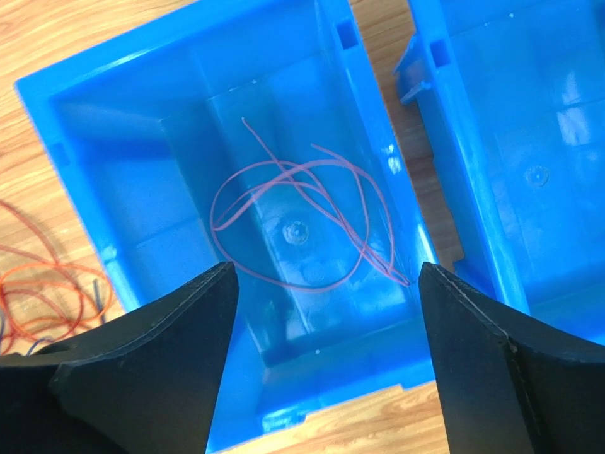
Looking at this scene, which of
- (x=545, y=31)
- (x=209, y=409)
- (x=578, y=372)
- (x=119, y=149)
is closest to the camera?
(x=578, y=372)

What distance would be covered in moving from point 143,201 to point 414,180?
0.178 m

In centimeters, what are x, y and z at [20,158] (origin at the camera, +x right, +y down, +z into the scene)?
(-20.8, -5.1, 31.2)

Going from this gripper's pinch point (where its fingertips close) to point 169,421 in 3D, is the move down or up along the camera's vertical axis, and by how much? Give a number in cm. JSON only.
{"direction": "down", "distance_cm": 2.6}

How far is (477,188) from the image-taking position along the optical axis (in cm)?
17.5

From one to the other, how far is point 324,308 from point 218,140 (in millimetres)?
145

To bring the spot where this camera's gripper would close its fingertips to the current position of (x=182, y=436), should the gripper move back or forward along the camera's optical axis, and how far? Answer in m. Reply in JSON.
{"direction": "back", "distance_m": 0.051}

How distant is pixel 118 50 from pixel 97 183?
0.062 meters

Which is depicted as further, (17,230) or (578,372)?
(17,230)

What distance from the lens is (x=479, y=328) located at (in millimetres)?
86

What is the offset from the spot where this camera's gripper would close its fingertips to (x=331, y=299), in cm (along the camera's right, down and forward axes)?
(1.3, 3.8, 15.7)

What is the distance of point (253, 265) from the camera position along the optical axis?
30.7 centimetres

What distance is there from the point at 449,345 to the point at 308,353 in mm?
220

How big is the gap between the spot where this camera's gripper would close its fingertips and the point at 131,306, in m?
0.106

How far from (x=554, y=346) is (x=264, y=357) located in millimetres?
273

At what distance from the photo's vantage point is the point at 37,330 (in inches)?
13.27

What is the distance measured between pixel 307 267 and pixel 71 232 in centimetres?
18.2

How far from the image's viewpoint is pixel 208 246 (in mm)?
297

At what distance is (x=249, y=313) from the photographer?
1.031ft

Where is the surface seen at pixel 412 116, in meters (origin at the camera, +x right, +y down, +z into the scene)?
(0.077, -0.077, 0.278)

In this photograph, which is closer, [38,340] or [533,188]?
[533,188]

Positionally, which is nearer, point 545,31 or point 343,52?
point 343,52

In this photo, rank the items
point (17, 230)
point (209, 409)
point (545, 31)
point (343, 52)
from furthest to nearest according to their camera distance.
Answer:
point (17, 230), point (545, 31), point (343, 52), point (209, 409)

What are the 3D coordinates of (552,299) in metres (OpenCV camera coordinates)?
(0.188, 0.055, 0.292)

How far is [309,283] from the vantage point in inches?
12.05

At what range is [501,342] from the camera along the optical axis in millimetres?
76

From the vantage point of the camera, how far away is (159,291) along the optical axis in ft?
0.705
